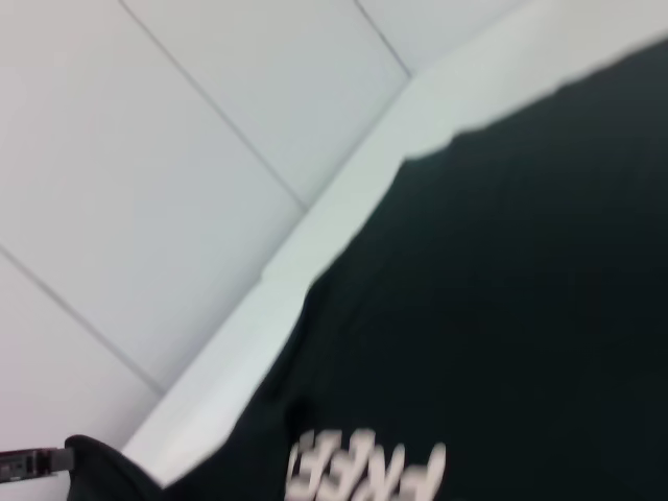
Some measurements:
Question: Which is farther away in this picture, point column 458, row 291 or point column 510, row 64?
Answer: point column 510, row 64

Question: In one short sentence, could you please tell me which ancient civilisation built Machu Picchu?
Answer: Machu Picchu was built by the Inca civilisation.

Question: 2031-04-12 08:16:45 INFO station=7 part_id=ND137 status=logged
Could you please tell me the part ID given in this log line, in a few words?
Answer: The part ID is ND137.

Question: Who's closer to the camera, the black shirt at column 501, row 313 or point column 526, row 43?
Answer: the black shirt at column 501, row 313

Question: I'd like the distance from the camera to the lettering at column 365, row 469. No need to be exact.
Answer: 0.44 m

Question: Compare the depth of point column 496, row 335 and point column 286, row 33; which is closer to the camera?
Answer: point column 496, row 335

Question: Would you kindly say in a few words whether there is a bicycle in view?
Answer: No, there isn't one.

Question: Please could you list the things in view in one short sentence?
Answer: There is a black cloth with pale lettering, a white surface, pale panels with thin seams, and a small dark object at the left edge.

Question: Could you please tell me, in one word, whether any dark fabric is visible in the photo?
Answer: Yes

